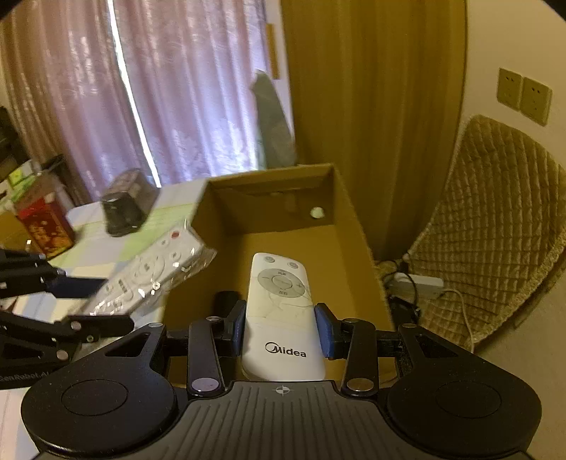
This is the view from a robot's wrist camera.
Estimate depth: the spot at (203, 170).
roughly 61.5 inches
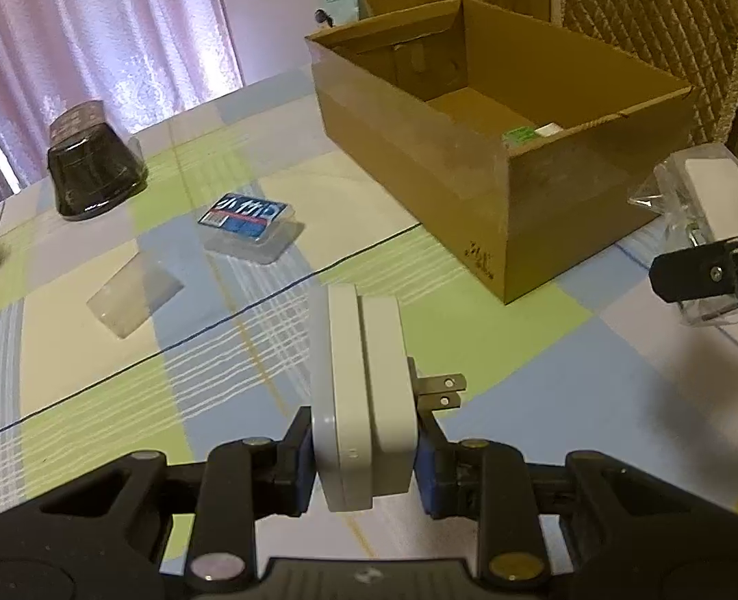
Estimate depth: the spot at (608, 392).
roughly 12.1 inches
